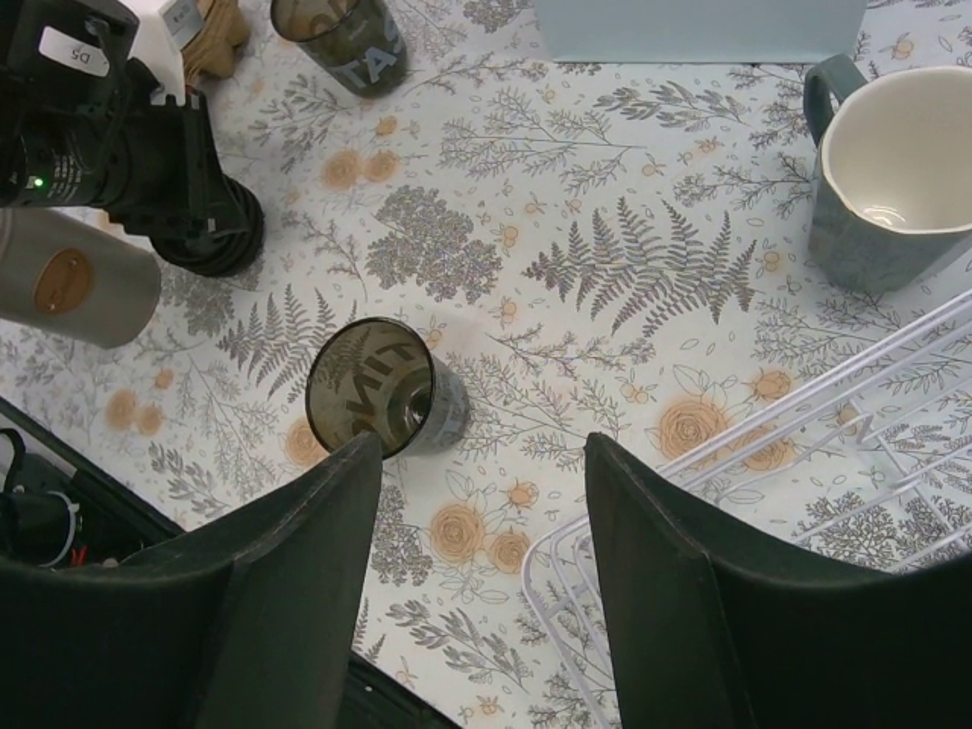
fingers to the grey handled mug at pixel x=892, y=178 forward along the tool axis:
195mm
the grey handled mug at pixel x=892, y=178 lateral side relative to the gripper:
right
